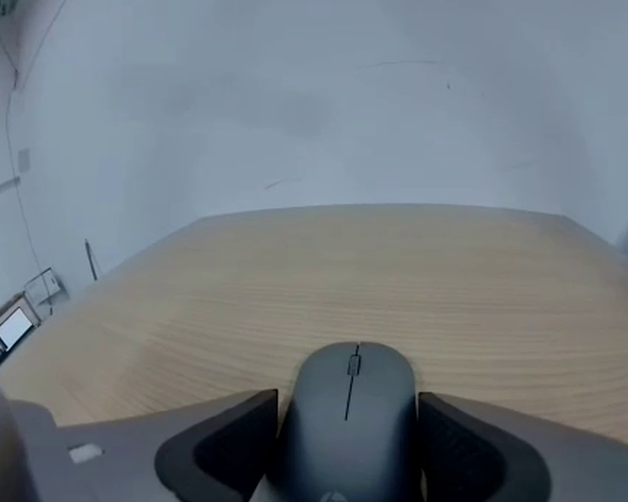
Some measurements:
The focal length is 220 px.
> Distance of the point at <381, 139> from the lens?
~432 millimeters.
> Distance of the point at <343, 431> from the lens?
~66 millimeters.
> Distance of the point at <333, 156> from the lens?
~479 millimeters.
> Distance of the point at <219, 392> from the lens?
~114 millimeters.
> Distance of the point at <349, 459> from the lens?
~57 millimeters.
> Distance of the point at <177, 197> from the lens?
~658 millimeters.
